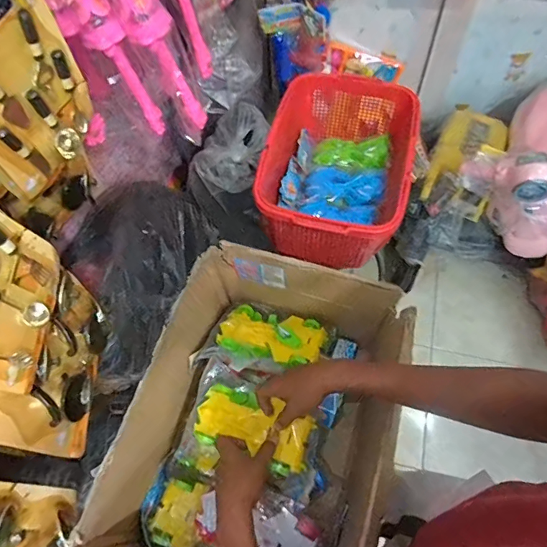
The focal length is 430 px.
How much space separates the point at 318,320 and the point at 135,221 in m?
0.596

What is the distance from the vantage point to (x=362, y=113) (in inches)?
51.70

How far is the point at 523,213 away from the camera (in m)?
1.175

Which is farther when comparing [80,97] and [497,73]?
[497,73]

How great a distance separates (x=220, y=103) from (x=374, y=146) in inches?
20.75

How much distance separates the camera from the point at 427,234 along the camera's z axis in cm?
137.3

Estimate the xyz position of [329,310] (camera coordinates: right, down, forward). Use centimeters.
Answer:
(8.9, 5.9, 67.6)

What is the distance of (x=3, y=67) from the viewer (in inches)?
22.15

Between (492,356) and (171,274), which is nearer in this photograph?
(171,274)

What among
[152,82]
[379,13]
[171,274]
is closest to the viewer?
[152,82]

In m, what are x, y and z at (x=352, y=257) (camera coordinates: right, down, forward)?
(0.165, -0.034, 0.894)

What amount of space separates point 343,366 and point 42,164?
555 mm

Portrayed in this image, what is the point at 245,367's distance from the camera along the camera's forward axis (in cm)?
68.7

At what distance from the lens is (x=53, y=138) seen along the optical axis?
0.666 m

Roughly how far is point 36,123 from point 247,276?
0.386 metres

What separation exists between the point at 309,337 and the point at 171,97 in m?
0.574

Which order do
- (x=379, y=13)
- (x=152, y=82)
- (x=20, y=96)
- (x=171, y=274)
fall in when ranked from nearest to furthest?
1. (x=20, y=96)
2. (x=152, y=82)
3. (x=171, y=274)
4. (x=379, y=13)

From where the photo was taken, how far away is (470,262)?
1.482 m

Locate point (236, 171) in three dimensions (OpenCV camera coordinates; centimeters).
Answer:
(-9.4, -26.0, 108.3)

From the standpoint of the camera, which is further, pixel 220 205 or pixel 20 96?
pixel 220 205

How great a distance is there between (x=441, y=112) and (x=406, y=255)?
663 mm

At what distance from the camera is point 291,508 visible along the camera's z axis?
605 millimetres

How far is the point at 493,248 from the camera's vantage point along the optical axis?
1.464 meters
